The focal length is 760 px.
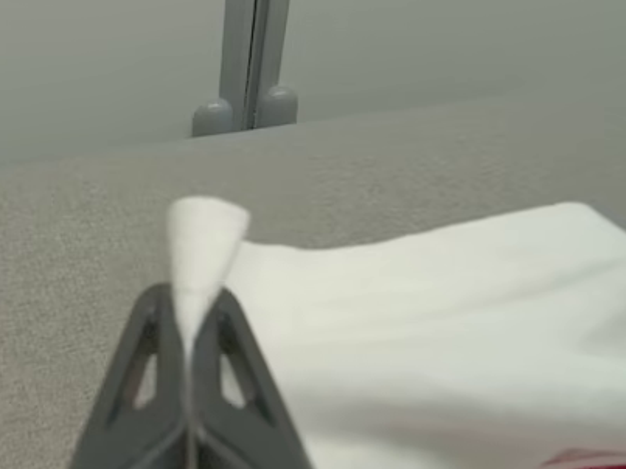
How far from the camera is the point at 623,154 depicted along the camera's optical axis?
1.443 feet

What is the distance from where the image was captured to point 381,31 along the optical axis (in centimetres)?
78.3

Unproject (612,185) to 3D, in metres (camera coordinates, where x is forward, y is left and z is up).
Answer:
(0.407, -0.149, 0.024)

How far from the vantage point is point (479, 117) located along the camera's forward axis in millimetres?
474

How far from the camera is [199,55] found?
0.696 metres

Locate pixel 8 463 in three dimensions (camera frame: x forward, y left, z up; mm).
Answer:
(225, 94, -71)

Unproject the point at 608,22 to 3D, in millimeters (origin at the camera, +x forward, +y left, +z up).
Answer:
(903, -326, 236)

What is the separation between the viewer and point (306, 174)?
39.0cm

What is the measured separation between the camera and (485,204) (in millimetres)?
376

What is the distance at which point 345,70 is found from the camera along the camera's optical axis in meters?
0.793

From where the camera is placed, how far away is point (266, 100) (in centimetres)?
76.2

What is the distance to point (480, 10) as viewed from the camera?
81.7cm
